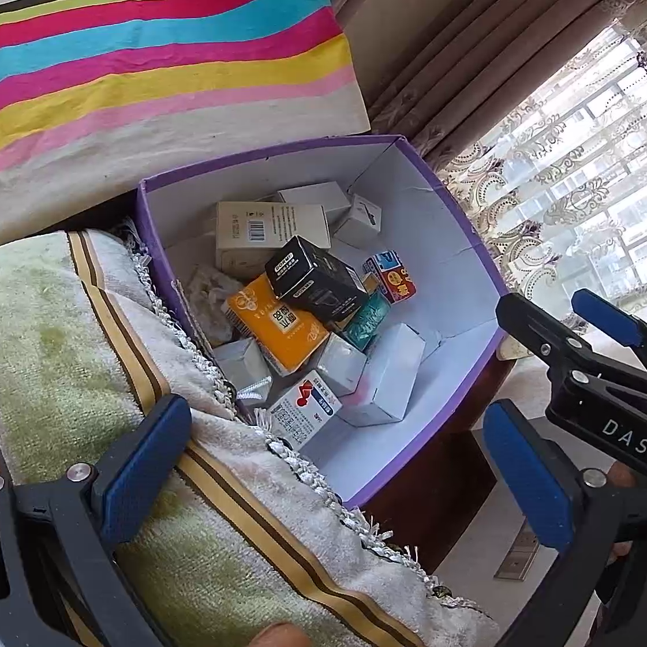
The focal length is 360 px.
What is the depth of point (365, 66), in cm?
81.4
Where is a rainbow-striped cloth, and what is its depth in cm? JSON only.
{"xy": [202, 54], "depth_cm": 26.6}
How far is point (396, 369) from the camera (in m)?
0.294
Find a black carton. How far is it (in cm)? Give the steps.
Location: (308, 278)
Edges: (300, 308), (332, 255)
Size in pixels = sqrt((332 - 300)^2 + (308 - 255)^2) = 62 px
Physical size: about 4.8 cm
Distance from the camera = focal length * physical size / size in pixels = 360 * 4.8 / 62 = 27.9 cm
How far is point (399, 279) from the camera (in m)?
0.387
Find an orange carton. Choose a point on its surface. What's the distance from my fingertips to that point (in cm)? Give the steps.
Where the fingertips would meet: at (335, 388), depth: about 13.1 cm
Orange carton: at (289, 335), depth: about 26.4 cm
Forward = object depth - fingertip depth = 26.4 - 13.1 = 13.3 cm
Right of the fingertips: about -3.5 cm
Down from the fingertips: about -0.5 cm
Straight-line distance = sqrt(forward^2 + right^2 + down^2) = sqrt(13.3^2 + (-3.5)^2 + (-0.5)^2) = 13.8 cm
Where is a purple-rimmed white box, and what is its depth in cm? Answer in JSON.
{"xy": [459, 283], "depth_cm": 39.4}
